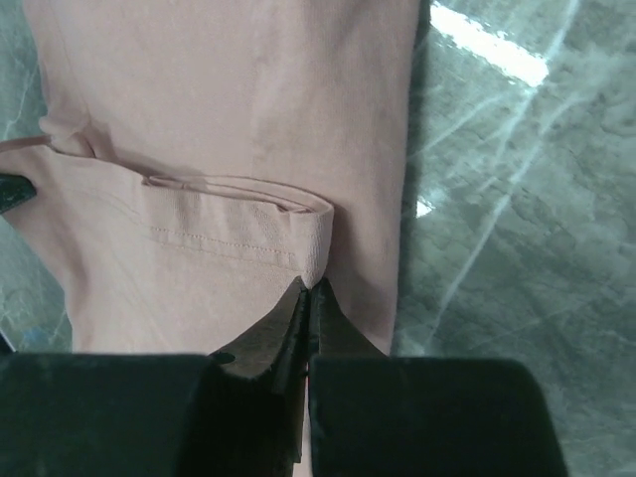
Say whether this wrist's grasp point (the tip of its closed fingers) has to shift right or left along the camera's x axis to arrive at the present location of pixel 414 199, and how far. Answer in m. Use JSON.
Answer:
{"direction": "right", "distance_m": 0.035}

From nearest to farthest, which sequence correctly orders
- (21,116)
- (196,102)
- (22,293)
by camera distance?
(196,102) < (21,116) < (22,293)

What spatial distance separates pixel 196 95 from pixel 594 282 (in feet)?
0.525

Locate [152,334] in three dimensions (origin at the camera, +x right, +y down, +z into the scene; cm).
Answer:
(-10.1, 5.7, 22.8)

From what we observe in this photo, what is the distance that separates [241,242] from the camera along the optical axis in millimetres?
165

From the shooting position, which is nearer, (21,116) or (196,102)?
(196,102)

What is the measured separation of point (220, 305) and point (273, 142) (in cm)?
8.4

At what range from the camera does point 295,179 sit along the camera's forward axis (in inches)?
5.62

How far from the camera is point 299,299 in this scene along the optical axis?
11.6cm

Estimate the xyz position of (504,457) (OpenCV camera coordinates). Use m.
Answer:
(0.013, 0.016, 0.029)

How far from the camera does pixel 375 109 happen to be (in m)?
0.119

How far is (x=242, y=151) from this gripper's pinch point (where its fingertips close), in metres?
0.060

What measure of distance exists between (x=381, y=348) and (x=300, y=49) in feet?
0.357

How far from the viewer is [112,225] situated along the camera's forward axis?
0.727 ft

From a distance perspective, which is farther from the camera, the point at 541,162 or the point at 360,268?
the point at 360,268

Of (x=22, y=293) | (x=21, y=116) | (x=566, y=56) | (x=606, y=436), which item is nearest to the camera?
(x=566, y=56)

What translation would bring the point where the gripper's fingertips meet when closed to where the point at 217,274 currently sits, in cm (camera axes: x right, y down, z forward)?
(-4.4, -0.1, 3.0)

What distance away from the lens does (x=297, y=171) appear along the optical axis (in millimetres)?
140

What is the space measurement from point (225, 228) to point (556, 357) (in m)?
0.130

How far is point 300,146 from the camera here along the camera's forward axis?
13.4cm

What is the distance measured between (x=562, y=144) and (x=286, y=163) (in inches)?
3.41

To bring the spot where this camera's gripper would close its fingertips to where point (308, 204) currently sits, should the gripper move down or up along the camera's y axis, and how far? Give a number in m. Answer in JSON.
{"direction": "up", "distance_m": 0.030}

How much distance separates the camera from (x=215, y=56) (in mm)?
154

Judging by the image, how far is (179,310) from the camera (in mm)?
203

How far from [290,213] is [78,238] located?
182 mm

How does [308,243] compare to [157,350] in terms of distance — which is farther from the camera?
[157,350]

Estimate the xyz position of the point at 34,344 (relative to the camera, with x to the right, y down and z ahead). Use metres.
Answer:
(-0.340, 0.126, 0.452)
